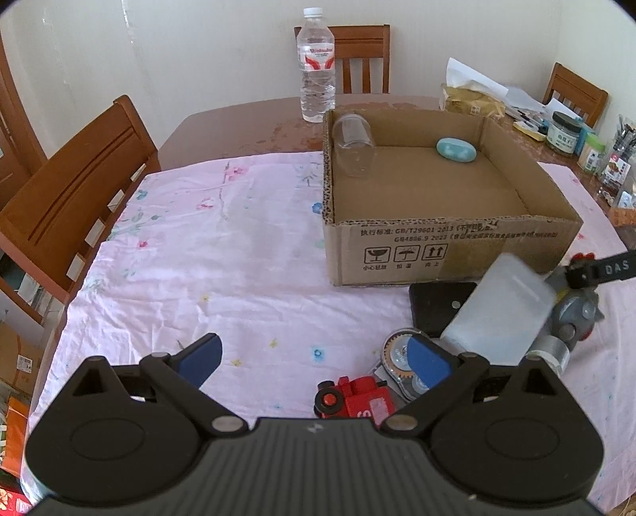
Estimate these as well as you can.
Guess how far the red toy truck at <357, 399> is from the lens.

176 millimeters

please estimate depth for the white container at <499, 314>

177 millimeters

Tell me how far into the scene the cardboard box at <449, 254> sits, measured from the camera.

225 millimeters

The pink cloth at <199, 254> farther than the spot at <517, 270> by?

107 millimeters

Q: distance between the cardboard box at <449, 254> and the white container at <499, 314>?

68 millimeters

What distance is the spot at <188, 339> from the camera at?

237 millimeters

